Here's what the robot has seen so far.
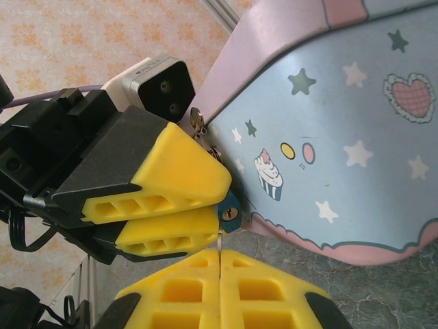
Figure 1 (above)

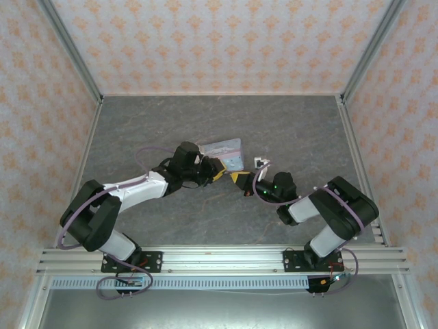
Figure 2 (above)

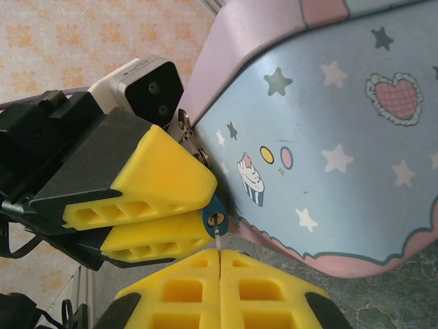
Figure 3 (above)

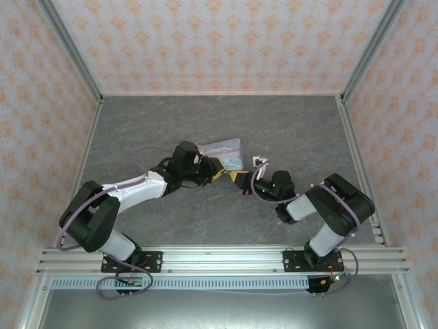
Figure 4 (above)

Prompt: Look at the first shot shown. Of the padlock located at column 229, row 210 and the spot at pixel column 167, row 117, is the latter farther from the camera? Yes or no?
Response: yes

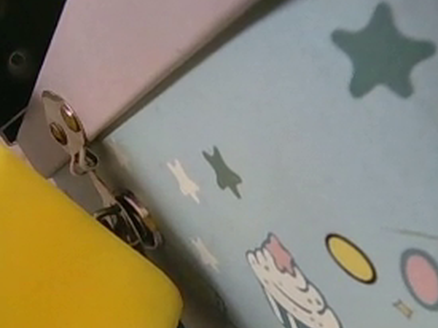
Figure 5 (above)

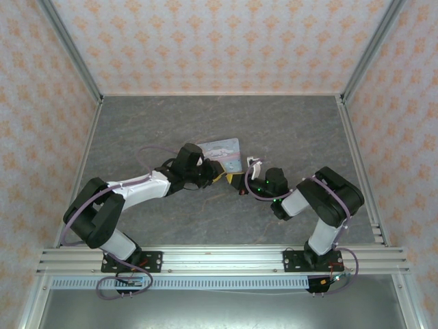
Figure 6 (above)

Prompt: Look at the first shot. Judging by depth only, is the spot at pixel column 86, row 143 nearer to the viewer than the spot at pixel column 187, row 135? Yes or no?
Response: no

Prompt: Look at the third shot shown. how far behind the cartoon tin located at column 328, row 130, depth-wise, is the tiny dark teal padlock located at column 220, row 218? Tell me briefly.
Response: That's about 5 cm.

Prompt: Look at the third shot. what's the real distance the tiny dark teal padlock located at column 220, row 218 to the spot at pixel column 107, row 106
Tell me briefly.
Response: I get 11 cm.

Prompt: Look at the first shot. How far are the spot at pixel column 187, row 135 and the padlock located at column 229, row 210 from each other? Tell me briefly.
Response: Estimated: 4 cm.

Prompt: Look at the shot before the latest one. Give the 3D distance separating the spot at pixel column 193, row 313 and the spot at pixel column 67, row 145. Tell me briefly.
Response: I get 4 cm.

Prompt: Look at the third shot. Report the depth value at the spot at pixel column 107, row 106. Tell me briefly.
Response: Somewhere near 17 cm.

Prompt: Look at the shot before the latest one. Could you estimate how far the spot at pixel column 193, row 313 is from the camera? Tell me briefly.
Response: Roughly 12 cm.

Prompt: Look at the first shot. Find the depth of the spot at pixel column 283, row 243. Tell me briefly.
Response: Maybe 23 cm.

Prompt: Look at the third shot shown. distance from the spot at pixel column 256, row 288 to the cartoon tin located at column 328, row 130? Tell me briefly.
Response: The distance is about 5 cm.

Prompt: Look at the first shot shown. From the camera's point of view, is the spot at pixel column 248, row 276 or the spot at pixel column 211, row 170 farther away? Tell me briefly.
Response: Farther: the spot at pixel column 211, row 170

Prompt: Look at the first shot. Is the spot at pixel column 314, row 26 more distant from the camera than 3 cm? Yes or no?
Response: yes

